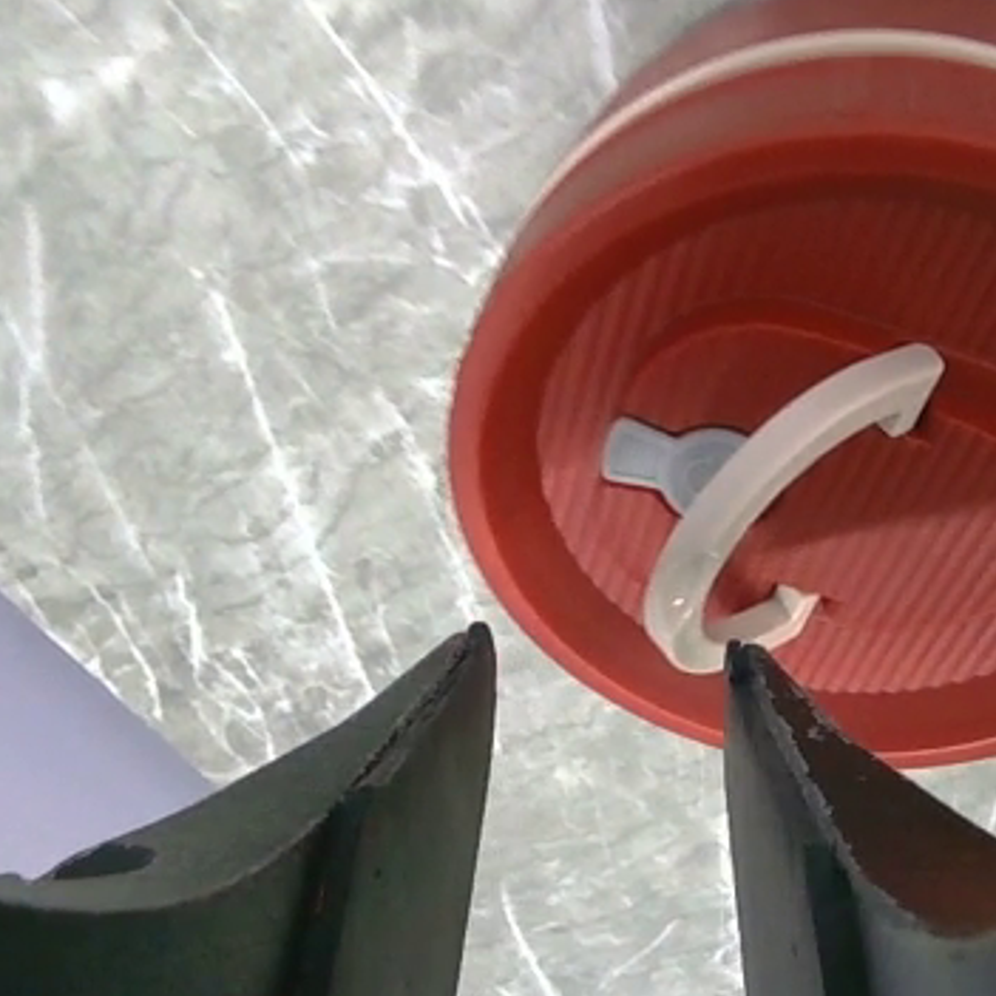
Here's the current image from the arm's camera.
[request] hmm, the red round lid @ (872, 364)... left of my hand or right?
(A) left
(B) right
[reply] (B)
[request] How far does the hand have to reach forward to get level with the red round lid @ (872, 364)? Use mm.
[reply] 24 millimeters
